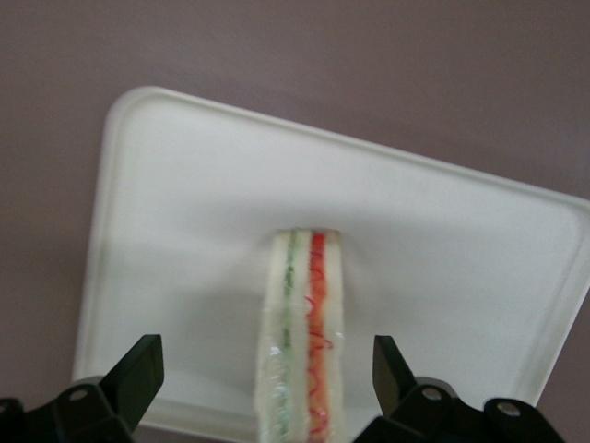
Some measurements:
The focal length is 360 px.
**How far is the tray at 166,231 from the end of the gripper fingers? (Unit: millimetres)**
~147 mm

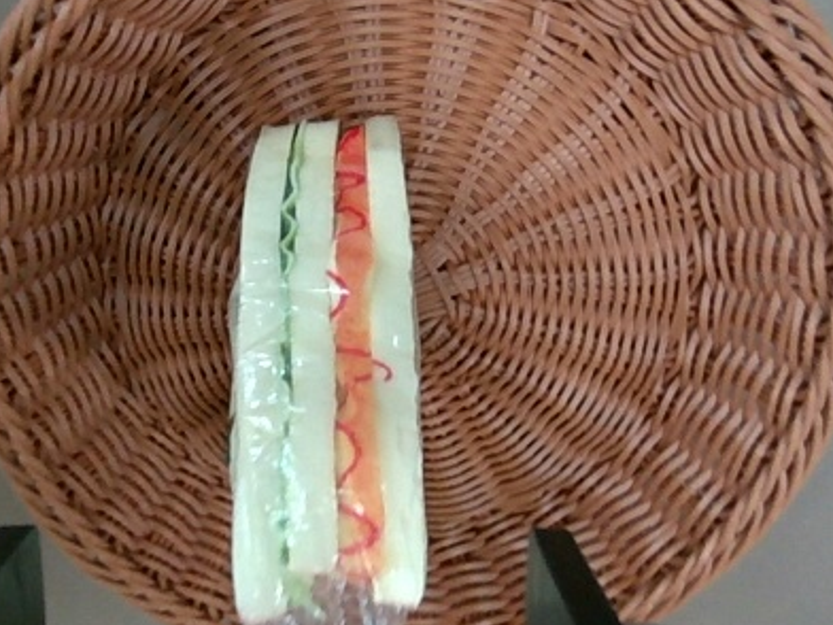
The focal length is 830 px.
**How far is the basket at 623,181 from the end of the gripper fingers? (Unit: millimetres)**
~185 mm

